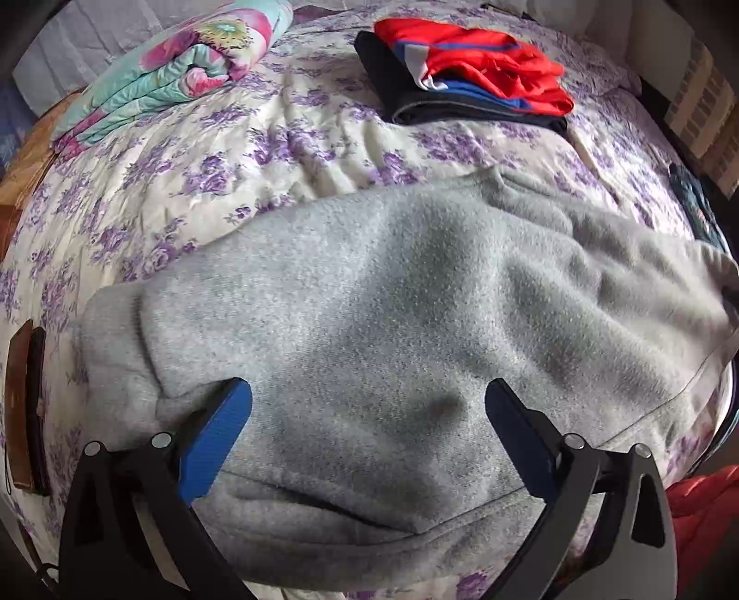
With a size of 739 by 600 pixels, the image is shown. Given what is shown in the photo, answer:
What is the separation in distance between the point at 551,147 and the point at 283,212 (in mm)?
293

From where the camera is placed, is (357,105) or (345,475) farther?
(357,105)

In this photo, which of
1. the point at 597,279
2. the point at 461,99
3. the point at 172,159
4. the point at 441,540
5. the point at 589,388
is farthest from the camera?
the point at 461,99

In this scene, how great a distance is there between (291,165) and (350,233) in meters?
0.121

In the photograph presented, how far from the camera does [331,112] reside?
0.231 meters

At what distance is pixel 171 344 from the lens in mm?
87

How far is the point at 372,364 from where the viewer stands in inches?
4.48

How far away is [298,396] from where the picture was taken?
109 mm

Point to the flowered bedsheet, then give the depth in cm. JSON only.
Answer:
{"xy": [194, 153], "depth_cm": 18.7}

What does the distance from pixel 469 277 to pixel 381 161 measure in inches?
5.17

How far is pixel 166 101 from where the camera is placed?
244 mm

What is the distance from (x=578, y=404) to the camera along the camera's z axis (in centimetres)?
10.7

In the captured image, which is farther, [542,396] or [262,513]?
[542,396]

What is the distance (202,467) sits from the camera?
0.204ft

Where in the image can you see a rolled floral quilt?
[176,74]

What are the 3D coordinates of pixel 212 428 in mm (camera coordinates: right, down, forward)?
(-48, 39, 73)

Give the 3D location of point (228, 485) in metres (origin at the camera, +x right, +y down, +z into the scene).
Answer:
(-0.058, 0.076, 0.090)

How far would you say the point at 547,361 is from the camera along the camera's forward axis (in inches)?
4.53

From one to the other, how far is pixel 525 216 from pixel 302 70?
353 millimetres
